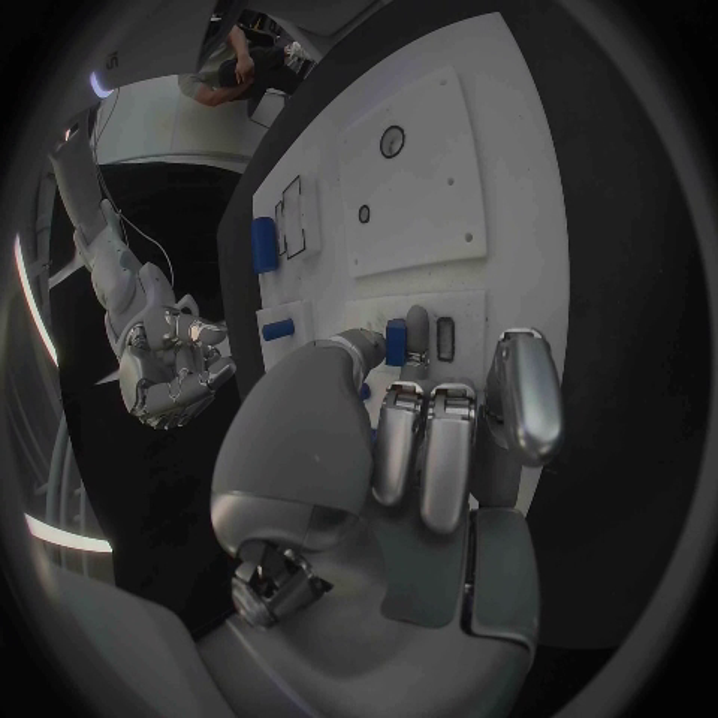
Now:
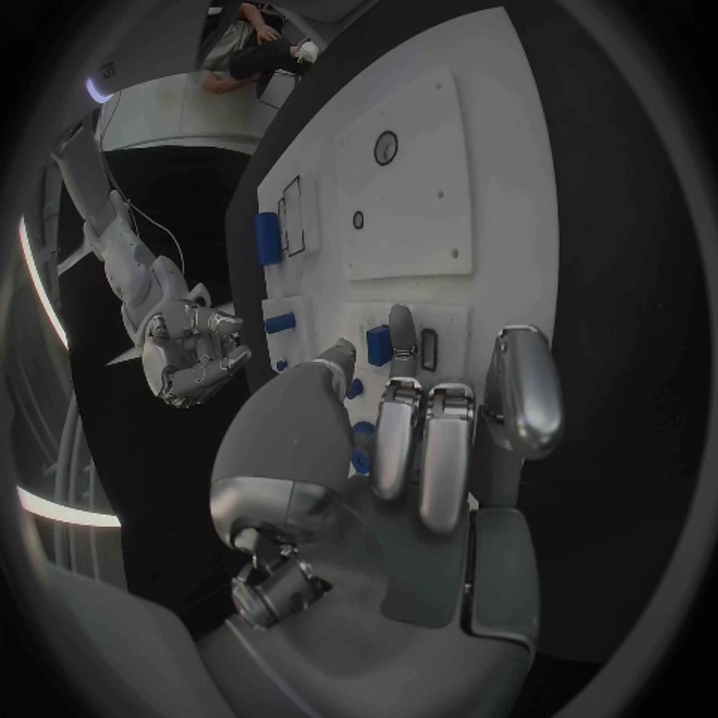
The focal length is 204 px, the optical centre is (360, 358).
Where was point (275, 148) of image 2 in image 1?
[272, 155]
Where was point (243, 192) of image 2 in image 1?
[236, 203]
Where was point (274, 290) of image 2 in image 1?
[269, 299]
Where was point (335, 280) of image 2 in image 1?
[338, 280]
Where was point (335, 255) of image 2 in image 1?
[338, 253]
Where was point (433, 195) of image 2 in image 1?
[442, 183]
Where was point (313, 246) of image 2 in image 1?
[314, 246]
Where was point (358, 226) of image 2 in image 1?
[363, 220]
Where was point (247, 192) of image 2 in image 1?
[241, 201]
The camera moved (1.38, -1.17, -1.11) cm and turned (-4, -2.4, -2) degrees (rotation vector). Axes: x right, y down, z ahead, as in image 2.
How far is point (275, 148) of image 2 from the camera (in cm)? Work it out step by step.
Same point in image 1: (272, 155)
Lens distortion: too large to triangulate
Estimated depth ≈ 24.0 cm
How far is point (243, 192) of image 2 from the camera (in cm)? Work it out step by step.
Same point in image 1: (236, 203)
Lens distortion: too large to triangulate
Estimated depth ≈ 37.1 cm
